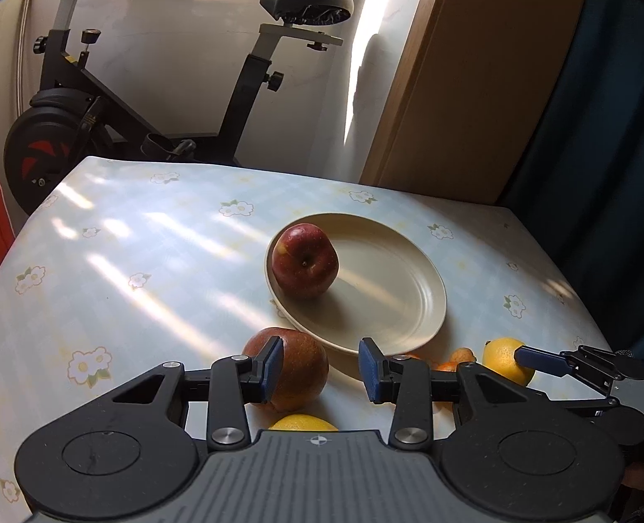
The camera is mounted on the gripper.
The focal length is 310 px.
The 3D distance between the spot at pixel <537, 276> and the spot at pixel <557, 279> comes to 70 millimetres.
Looking through the camera, the spot at pixel <289, 159> is about 1111 millimetres away.
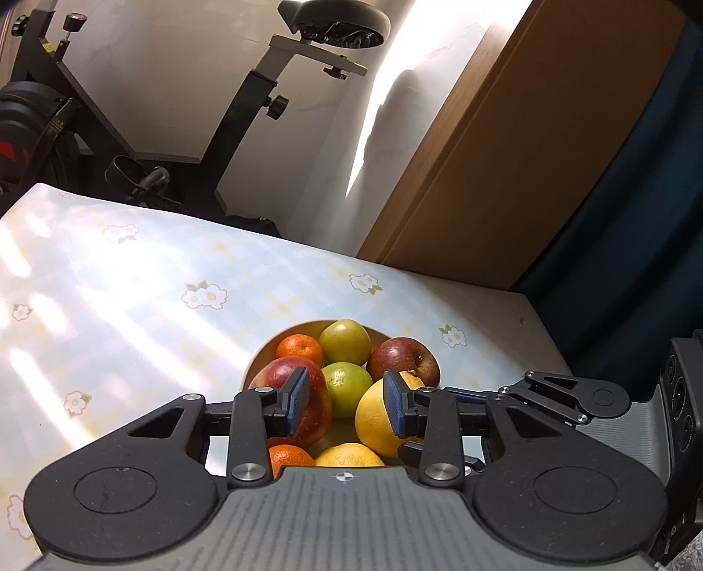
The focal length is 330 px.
The 3D distance between the spot at pixel <300, 455> and the spot at pixel <244, 40> comes to 918 millimetres.
Looking through the camera, the spot at pixel <244, 40> is about 630 millimetres away.
